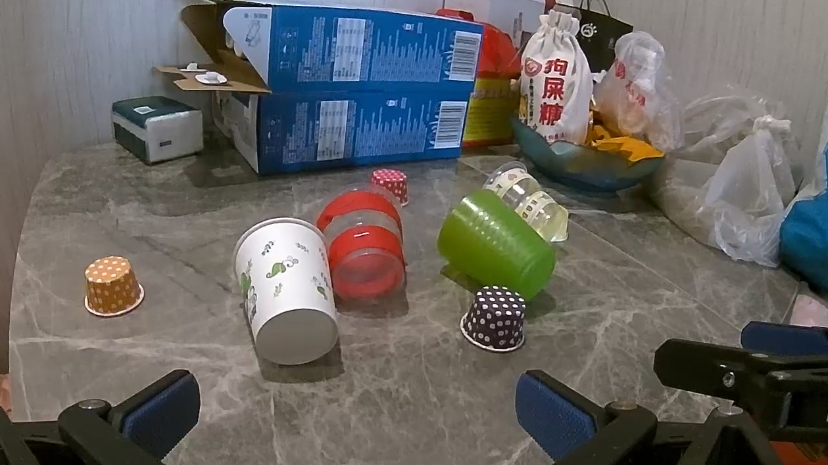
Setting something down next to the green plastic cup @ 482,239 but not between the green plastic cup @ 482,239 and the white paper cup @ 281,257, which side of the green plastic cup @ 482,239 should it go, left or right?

Right.

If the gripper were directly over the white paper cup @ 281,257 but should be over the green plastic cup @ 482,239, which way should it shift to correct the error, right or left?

Right.

